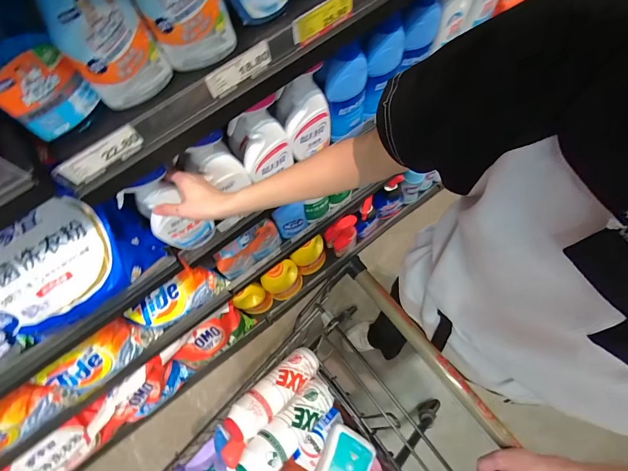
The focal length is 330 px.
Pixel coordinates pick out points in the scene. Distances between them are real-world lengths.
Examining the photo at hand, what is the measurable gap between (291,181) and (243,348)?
110.1cm

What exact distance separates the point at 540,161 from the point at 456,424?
134.5 centimetres

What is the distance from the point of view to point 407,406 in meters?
1.28

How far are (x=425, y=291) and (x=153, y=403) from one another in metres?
1.05

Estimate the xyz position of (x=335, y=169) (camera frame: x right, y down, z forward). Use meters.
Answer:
(0.029, -0.088, 0.442)

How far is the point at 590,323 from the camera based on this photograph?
22.0 centimetres

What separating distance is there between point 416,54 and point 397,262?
3.108 ft

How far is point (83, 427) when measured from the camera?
1.02 metres

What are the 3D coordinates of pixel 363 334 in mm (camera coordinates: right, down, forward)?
(195, 394, 1311)

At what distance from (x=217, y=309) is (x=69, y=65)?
29.24 inches

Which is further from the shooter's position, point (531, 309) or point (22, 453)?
point (22, 453)

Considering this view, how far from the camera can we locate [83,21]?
13.23 inches

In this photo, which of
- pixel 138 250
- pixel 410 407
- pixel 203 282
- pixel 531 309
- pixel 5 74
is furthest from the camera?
pixel 410 407

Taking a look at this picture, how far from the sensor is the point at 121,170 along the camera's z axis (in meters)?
0.41

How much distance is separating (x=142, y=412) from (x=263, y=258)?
69.6 centimetres

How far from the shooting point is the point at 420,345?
20.38 inches

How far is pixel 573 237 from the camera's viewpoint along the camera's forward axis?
21.2 centimetres

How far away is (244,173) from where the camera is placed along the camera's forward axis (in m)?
0.61

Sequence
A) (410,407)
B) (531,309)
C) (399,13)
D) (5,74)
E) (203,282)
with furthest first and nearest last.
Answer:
(410,407), (203,282), (399,13), (5,74), (531,309)

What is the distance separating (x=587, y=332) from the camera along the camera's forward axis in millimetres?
225

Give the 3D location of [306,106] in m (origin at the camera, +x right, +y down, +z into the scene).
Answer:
(-0.013, -0.231, 0.593)

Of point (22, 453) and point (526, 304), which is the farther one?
point (22, 453)

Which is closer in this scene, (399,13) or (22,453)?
(399,13)
